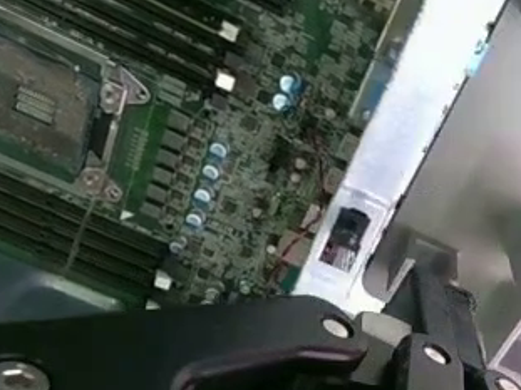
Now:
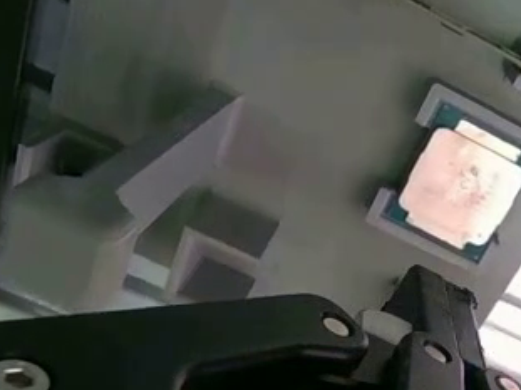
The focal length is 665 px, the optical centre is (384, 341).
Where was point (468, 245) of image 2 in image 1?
out of view
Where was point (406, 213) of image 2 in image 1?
out of view
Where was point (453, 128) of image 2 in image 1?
out of view
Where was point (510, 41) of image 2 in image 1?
out of view
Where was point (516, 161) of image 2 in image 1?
out of view
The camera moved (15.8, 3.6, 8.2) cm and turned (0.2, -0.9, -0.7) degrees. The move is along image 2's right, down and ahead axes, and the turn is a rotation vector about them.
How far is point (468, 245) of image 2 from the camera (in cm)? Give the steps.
In image 1: out of view, so can't triangulate
Depth by eye: about 29.0 cm
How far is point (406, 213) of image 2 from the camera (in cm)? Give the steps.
In image 1: out of view, so can't triangulate
Depth by eye: about 28.5 cm
